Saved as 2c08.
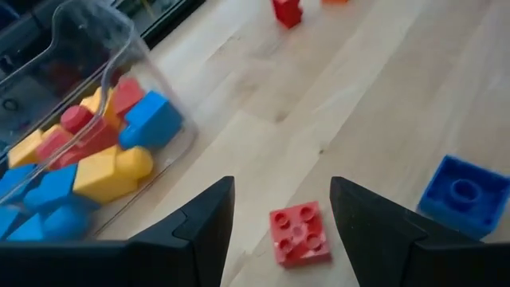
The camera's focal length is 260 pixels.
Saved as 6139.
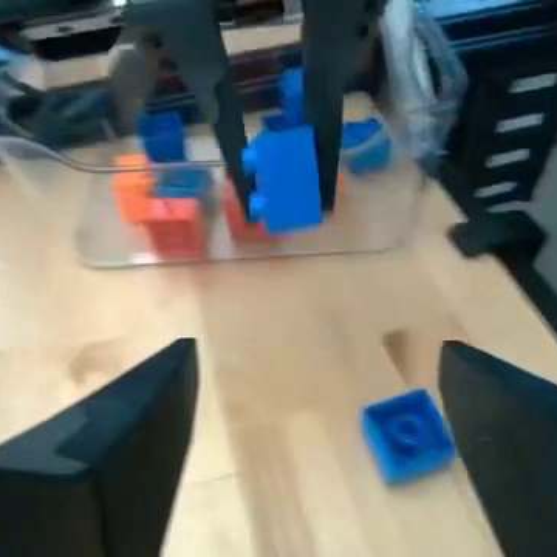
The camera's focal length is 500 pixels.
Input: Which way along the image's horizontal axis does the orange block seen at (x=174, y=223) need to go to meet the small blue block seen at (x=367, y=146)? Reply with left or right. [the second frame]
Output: right
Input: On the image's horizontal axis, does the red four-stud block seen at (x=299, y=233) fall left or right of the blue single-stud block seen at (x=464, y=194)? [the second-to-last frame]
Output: left
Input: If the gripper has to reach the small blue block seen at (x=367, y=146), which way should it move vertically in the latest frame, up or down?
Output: up
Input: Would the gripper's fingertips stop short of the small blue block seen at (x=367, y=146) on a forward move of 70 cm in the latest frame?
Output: no
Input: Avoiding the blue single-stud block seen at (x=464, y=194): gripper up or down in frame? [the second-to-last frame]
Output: up
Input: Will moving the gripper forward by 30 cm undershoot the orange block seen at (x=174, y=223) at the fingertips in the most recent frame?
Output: no
